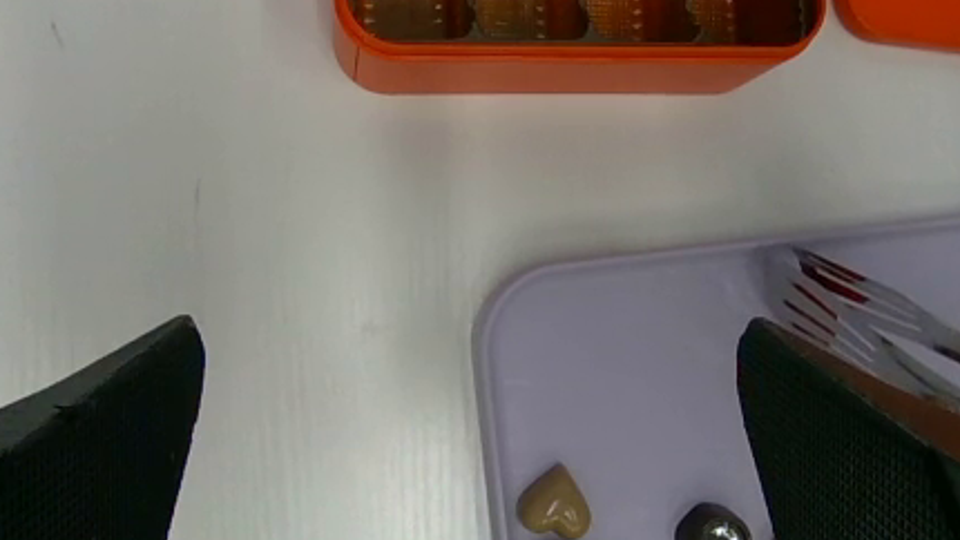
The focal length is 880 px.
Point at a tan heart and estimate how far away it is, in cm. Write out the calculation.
Pixel: (554, 503)
Edge pixels: (533, 484), (583, 535)
Size in the image = sqrt((583 - 533)^2 + (535 - 484)^2) = 71 px
True size ≈ 2.8 cm
Distance from the camera = focal length * true size / size in the image = 880 * 2.8 / 71 = 34.7 cm
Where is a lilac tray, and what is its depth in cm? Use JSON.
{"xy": [603, 355], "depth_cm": 36.1}
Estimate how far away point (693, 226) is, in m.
0.375
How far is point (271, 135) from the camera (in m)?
0.346
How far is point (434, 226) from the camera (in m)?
0.355
